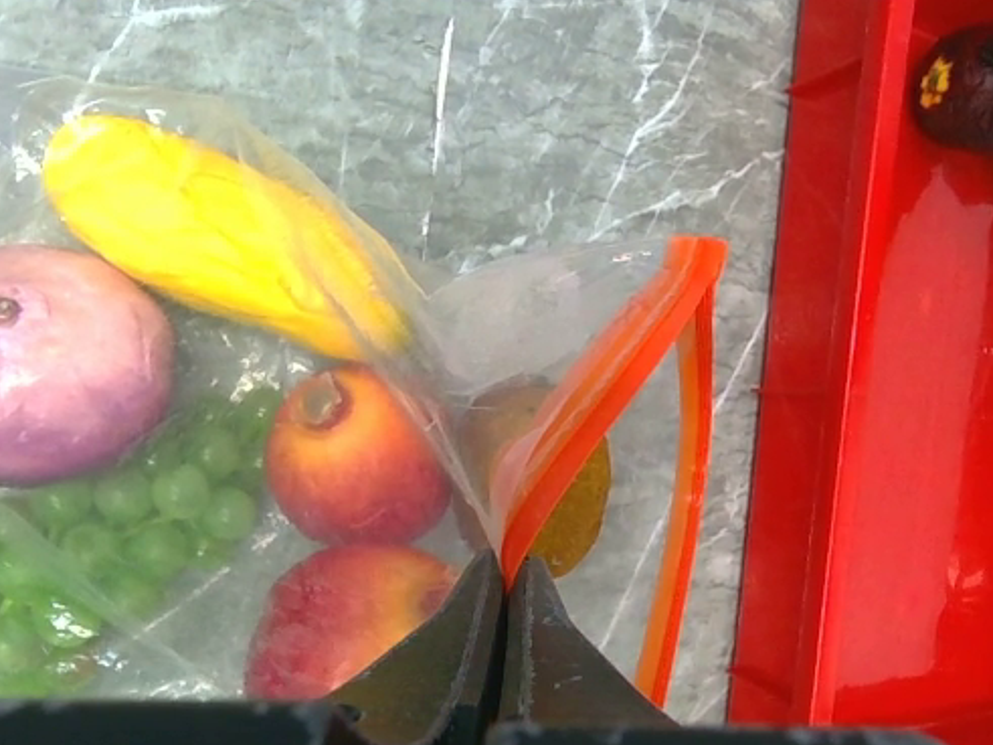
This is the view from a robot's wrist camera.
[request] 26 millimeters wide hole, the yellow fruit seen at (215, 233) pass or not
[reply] no
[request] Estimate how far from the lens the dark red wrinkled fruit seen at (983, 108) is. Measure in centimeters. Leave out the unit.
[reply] 38.5
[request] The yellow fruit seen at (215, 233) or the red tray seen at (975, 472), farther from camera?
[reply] red tray
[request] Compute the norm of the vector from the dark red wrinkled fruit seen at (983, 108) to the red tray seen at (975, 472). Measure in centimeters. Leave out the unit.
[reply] 21.1
